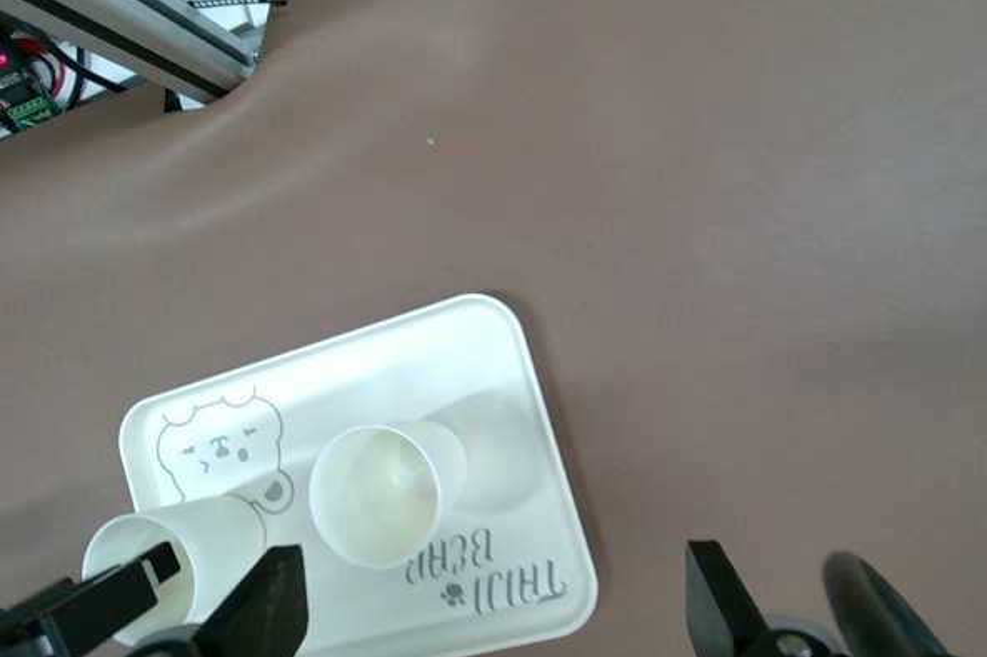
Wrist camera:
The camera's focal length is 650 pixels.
### In the direction the fingers point, how far is the cup near (387, 481) ahead of the jaws (centimeters)?
That'd be 26.0cm.

### Is the cup near (387, 481) on the left or right of the gripper as seen in the photo?
I'd say left.

